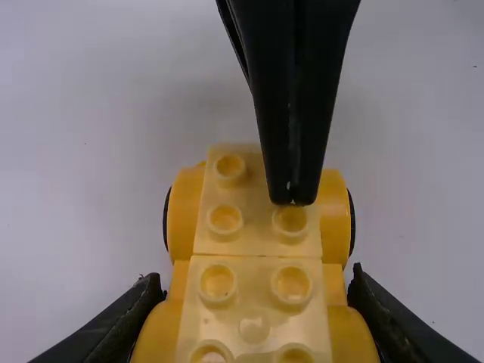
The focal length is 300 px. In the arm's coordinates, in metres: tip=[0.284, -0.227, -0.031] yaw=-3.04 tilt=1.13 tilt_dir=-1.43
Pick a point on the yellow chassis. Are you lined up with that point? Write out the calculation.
Yellow chassis: at (257, 267)
Going straight down, the gripper lands at: (249, 291)
Offset right in the image ≈ 0.005 m
Offset up in the image ≈ -0.004 m
Image right, in the arm's axes = (cos(yaw), sin(yaw)) = (cos(-3.04), sin(-3.04)) = (-0.995, -0.101)
Image up, in the arm's axes = (-sin(yaw), cos(yaw)) = (0.101, -0.995)
Move = offset right × image right + offset up × image up = 0.005 × (-0.995, -0.101) + (-0.004) × (0.101, -0.995) = (-0.005, 0.003) m
Target = tip + move = (0.284, -0.227) + (-0.005, 0.003) = (0.279, -0.224) m
Distance to move = √((-0.005)² + 0.003²) = 0.006 m
Lined up (within 0.02 m)? 0.006 < 0.02, so yes
